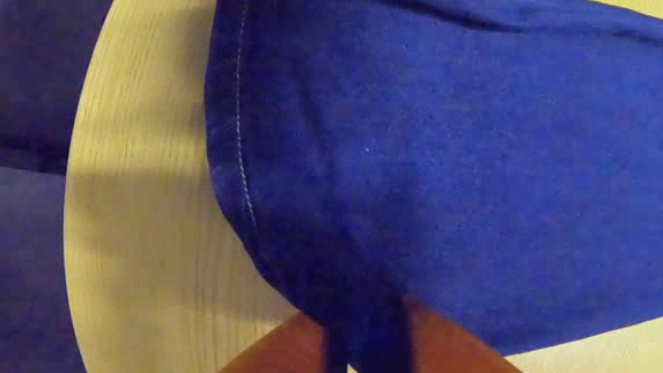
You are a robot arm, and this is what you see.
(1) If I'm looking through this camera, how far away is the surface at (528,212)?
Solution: I'd say 0.143 m.
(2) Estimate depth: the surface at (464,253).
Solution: The surface at (464,253) sits about 0.143 m away.
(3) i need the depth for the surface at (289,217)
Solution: That's 0.147 m.
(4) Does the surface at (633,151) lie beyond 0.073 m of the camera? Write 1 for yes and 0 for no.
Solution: 1
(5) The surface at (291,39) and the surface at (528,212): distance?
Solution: Best guess: 0.135 m.
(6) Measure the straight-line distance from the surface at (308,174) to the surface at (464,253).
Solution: 0.073 m
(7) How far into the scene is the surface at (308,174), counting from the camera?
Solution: 0.147 m, roughly.
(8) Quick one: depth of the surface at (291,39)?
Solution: 0.150 m or so.
